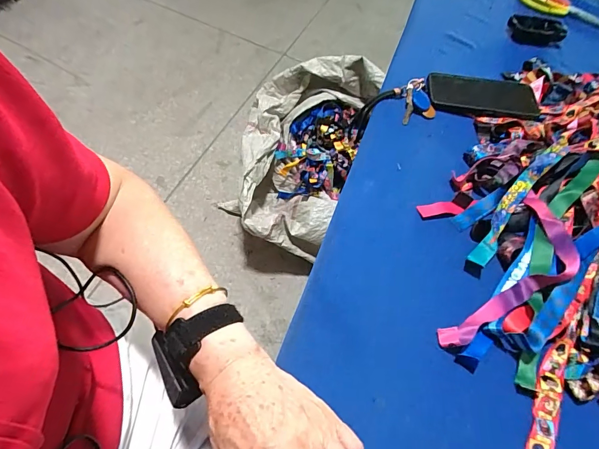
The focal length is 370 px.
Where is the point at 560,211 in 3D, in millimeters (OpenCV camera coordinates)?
(320, -16, 449)

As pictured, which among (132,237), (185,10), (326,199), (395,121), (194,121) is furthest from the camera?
(185,10)

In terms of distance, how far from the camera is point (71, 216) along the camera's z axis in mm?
297

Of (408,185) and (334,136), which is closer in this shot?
(408,185)

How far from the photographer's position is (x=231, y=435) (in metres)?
0.263

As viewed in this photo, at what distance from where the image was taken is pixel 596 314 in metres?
0.406

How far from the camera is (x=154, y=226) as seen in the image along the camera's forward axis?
0.341 metres

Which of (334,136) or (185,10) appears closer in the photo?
(334,136)

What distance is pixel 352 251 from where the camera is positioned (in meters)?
0.412

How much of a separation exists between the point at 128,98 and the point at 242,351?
55.53 inches

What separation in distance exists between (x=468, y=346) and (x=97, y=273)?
0.370m

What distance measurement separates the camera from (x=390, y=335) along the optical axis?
1.203ft

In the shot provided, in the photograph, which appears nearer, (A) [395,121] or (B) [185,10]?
(A) [395,121]

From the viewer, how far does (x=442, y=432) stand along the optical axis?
0.328 m

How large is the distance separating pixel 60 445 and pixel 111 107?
1.374m

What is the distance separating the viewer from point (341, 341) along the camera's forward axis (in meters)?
0.356

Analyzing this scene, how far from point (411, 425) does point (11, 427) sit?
0.969 ft

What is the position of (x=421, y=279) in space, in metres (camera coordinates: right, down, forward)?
(0.134, 0.061, 0.405)

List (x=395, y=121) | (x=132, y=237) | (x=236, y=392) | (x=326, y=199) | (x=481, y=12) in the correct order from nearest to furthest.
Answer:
(x=236, y=392) → (x=132, y=237) → (x=395, y=121) → (x=481, y=12) → (x=326, y=199)

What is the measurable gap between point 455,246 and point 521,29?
0.550 metres

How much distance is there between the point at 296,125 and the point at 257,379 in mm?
882

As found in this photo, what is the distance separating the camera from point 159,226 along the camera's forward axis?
343 millimetres

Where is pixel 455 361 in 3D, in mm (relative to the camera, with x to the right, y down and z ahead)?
(153, 135, 360)
